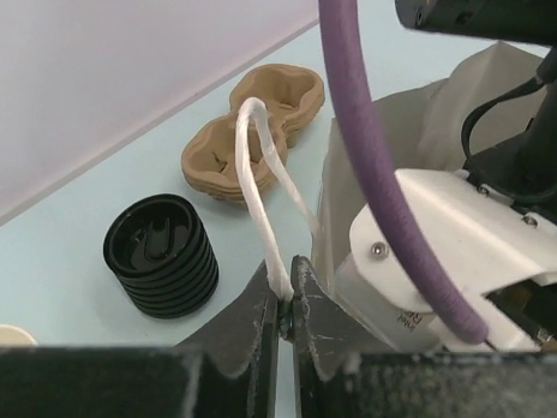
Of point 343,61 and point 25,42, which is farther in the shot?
point 25,42

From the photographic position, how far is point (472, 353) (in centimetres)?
3.3

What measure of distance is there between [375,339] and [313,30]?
29.91 inches

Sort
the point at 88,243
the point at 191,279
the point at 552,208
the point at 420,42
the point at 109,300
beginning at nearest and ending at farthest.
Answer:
the point at 552,208 < the point at 191,279 < the point at 109,300 < the point at 88,243 < the point at 420,42

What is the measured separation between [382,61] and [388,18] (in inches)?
4.93

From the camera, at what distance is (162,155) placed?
615 mm

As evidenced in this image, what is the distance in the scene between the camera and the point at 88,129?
61.4cm

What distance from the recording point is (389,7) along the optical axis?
79.4 centimetres

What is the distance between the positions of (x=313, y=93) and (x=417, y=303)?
454mm

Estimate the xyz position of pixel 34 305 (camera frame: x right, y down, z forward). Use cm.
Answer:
(-25.4, 10.0, 49.0)

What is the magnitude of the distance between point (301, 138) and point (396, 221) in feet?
1.687

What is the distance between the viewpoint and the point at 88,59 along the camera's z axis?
0.566m

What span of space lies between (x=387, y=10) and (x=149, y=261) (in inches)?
23.97

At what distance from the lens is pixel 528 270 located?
0.132 m

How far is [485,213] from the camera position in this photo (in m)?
0.156

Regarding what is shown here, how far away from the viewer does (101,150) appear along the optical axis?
63.9 cm

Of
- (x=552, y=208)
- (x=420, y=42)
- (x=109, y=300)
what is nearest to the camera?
(x=552, y=208)

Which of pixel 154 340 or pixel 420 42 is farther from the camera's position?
pixel 420 42

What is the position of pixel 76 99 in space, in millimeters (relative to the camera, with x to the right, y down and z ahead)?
(-249, -135, 582)

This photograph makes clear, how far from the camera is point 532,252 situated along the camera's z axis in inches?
5.55

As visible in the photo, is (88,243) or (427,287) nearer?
(427,287)

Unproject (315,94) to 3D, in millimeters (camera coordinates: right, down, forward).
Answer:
(44, -137, 561)

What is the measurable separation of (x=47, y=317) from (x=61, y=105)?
25.5 cm
